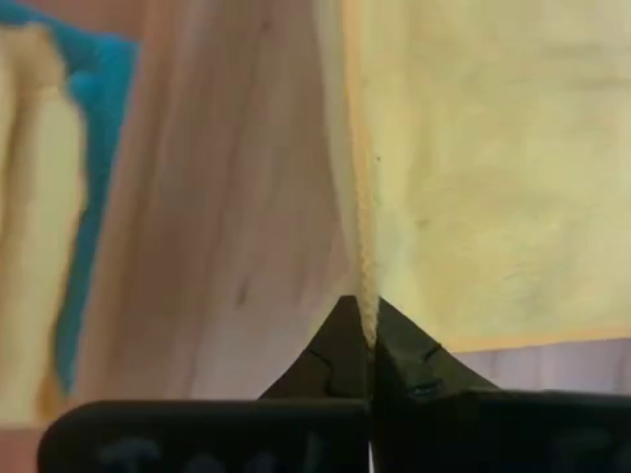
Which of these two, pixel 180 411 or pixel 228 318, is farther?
pixel 228 318

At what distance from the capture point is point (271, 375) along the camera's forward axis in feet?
0.675

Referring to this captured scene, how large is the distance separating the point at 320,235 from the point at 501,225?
94 mm

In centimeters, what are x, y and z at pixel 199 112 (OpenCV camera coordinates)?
(-5.6, -5.9, 20.3)

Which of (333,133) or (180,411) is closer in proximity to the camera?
(180,411)

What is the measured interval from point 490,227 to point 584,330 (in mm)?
78

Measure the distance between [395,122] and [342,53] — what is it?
0.143ft

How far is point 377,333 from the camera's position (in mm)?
82

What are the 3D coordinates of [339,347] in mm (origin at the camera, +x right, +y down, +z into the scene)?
(4, 20, 75)

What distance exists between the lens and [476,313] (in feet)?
0.714

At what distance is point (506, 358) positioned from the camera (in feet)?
0.726

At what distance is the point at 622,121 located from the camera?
9.26 inches

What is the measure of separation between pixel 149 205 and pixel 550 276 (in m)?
0.206

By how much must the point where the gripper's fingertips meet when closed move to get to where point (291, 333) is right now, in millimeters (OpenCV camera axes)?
(-22, 28, 98)

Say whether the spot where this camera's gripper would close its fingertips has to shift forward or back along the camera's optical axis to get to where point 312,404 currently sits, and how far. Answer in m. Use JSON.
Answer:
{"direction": "back", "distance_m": 0.074}

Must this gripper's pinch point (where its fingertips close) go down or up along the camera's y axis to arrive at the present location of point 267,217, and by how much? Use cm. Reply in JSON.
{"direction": "up", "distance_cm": 2.8}

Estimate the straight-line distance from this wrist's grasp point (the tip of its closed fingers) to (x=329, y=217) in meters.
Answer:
0.107

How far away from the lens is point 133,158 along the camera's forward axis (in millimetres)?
197

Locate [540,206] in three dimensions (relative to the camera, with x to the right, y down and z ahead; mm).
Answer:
(118, -16, 224)

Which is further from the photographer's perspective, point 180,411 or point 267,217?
point 267,217

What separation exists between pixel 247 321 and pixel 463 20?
18.9 centimetres

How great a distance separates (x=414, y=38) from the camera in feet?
0.710

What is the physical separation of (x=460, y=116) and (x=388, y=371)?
0.589 ft

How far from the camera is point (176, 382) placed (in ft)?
0.652

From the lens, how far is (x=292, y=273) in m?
0.209
